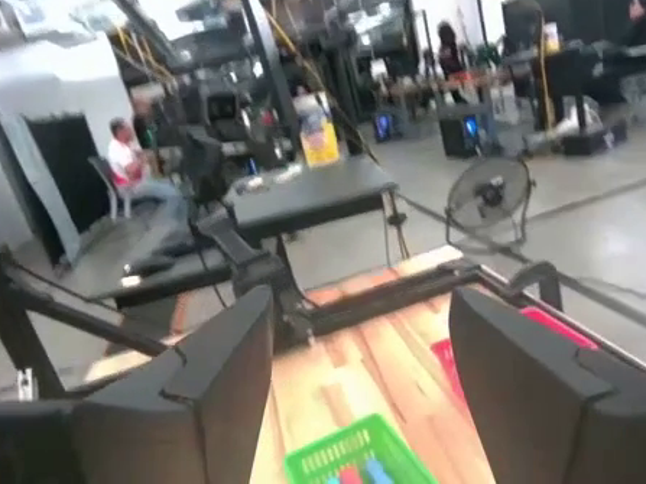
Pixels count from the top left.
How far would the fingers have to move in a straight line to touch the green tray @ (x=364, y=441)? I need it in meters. The green tray @ (x=364, y=441) lies roughly 0.433 meters from the fingertips.
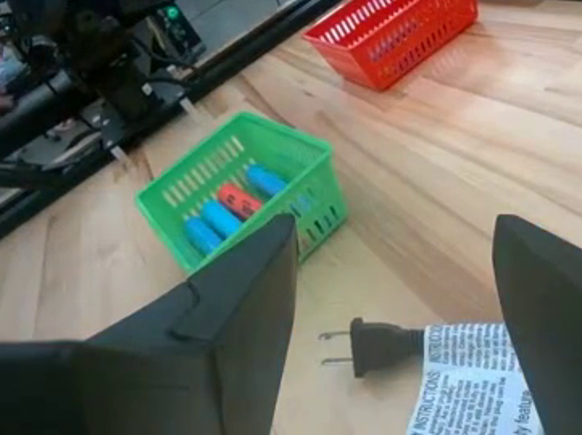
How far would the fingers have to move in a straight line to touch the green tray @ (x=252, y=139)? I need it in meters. The green tray @ (x=252, y=139) lies roughly 0.344 meters from the fingertips.
